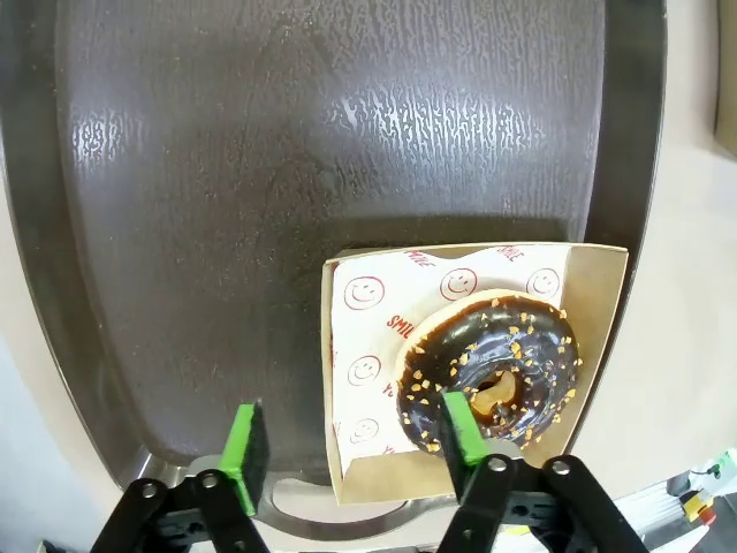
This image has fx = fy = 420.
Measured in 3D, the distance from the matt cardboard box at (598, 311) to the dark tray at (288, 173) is 15.6 centimetres.
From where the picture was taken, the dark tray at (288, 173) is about 16.8 centimetres away.
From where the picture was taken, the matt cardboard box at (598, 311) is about 17.8 centimetres away.
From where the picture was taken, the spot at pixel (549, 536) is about 9.3 centimetres away.
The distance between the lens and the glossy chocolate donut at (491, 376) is 18.5 centimetres.
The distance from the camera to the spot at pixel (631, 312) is 22.3 centimetres.
